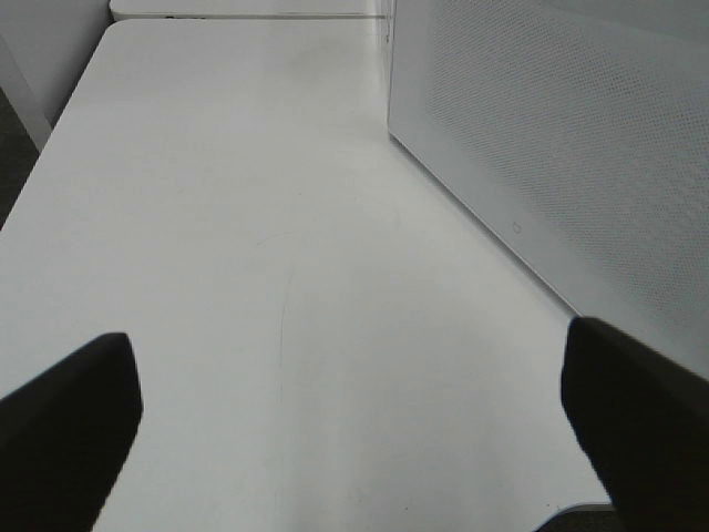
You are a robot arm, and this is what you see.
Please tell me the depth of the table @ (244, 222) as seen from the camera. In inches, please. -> around 19.1 in
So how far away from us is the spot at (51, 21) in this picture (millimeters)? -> around 595 mm
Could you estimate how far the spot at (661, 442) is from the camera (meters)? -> around 0.089 m
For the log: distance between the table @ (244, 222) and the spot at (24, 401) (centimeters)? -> around 40.0 cm
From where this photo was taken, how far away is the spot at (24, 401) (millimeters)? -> around 89 mm
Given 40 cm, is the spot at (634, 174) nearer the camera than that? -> yes
